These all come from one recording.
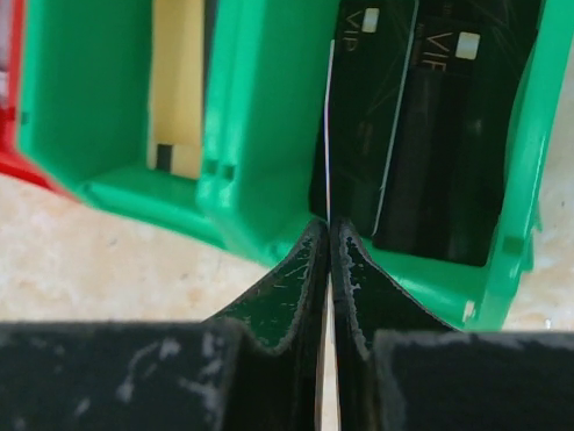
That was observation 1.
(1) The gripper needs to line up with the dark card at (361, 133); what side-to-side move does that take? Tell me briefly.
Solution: 1.2 cm right, more or less.
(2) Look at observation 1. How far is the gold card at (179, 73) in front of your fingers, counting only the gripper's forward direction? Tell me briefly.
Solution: Close to 14.0 cm.
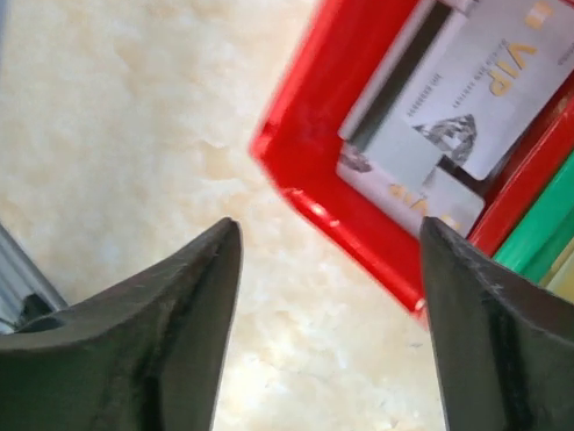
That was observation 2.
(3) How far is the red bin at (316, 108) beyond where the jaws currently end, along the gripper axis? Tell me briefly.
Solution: 10.1 cm more.
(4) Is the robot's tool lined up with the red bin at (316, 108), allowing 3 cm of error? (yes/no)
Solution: no
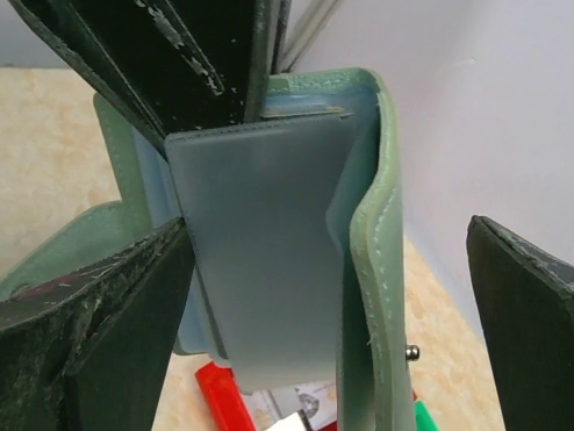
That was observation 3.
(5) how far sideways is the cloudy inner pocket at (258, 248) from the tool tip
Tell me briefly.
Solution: 2.1 cm left.
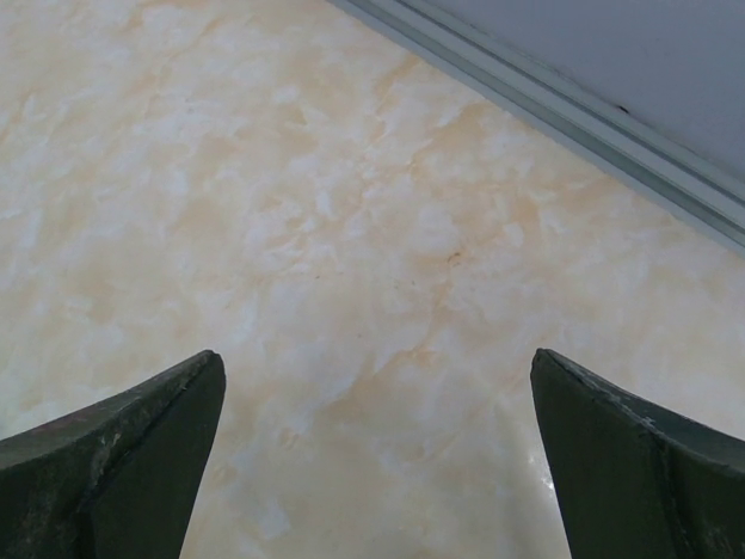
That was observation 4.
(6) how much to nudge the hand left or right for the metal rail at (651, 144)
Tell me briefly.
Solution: Looks like 12.4 cm right.
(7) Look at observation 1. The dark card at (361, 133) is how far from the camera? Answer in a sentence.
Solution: It's roughly 23.5 cm from the lens.
